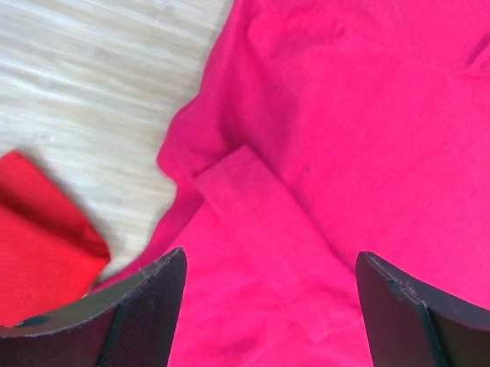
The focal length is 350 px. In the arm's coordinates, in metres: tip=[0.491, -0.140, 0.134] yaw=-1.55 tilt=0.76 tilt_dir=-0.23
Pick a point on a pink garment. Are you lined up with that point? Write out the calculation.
Pink garment: pixel (350, 126)
Spot straight below the gripper: (241, 219)
Gap right in the picture ~ 0.083 m
Gap up in the picture ~ 0.067 m
Picture right, in the arm's axes = (cos(yaw), sin(yaw)) = (cos(-1.55), sin(-1.55)) = (0.021, -1.000)
Picture up, in the arm's axes = (-sin(yaw), cos(yaw)) = (1.000, 0.021)
Move = gap right * picture right + gap up * picture up = 0.083 * (0.021, -1.000) + 0.067 * (1.000, 0.021) = (0.069, -0.082) m
Goal = tip + move = (0.491, -0.140) + (0.069, -0.082) = (0.560, -0.222) m
Distance to move = sqrt(0.069**2 + (-0.082)**2) = 0.107 m
Lined up (within 0.02 m)? 0.107 >= 0.02, so no
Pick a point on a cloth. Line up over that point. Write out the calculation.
Cloth: pixel (52, 257)
Spot straight below the gripper: (241, 219)
Gap right in the picture ~ -0.117 m
Gap up in the picture ~ -0.017 m
Picture right, in the arm's axes = (cos(yaw), sin(yaw)) = (cos(-1.55), sin(-1.55)) = (0.021, -1.000)
Picture up, in the arm's axes = (-sin(yaw), cos(yaw)) = (1.000, 0.021)
Move = gap right * picture right + gap up * picture up = -0.117 * (0.021, -1.000) + (-0.017) * (1.000, 0.021) = (-0.019, 0.117) m
Goal = tip + move = (0.491, -0.140) + (-0.019, 0.117) = (0.472, -0.023) m
Distance to move = sqrt((-0.019)**2 + 0.117**2) = 0.119 m
Already lined up (within 0.02 m)? 0.119 >= 0.02, so no
